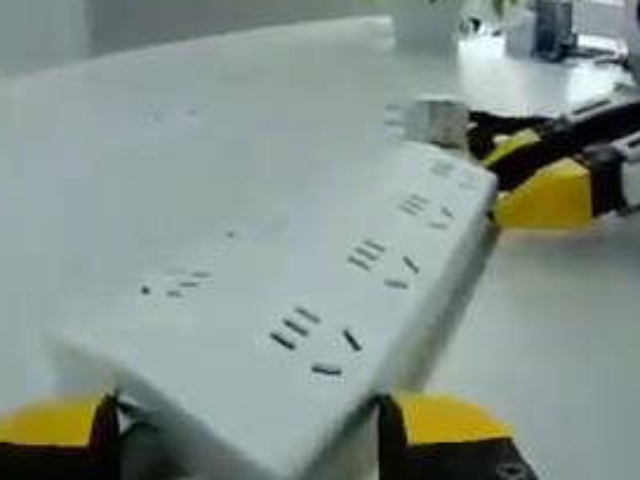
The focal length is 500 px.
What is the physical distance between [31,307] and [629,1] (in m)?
0.345

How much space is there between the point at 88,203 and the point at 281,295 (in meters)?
0.189

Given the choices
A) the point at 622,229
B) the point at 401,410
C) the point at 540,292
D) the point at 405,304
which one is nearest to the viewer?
the point at 401,410

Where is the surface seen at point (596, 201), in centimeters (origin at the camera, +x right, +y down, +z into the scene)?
(13.0, -1.3, 20.8)

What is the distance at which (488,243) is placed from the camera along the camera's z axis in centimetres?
23.4

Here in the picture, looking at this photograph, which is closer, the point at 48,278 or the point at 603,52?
the point at 48,278

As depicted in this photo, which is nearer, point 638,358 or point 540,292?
point 638,358

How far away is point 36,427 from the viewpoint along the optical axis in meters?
0.083

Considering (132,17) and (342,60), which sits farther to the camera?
(132,17)

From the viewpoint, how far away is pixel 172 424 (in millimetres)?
108

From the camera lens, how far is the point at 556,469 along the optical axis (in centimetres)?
12.2

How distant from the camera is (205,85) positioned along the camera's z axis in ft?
1.865

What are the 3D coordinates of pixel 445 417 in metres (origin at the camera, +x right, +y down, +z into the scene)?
(0.028, 0.038, 0.100)

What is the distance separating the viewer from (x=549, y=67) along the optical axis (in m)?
0.748

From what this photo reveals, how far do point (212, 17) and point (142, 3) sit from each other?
637mm

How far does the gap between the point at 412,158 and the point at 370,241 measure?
0.257ft

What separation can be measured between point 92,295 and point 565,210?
0.213 m

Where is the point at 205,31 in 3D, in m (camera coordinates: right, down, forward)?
(-0.688, -1.286, 2.836)

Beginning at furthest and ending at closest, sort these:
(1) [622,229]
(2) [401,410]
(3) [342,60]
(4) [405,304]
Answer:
1. (3) [342,60]
2. (1) [622,229]
3. (4) [405,304]
4. (2) [401,410]

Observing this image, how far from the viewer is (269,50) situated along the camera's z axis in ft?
2.738

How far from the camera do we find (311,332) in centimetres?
13.0

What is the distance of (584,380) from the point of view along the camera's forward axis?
152 millimetres

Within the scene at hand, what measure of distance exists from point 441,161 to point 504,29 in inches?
32.97
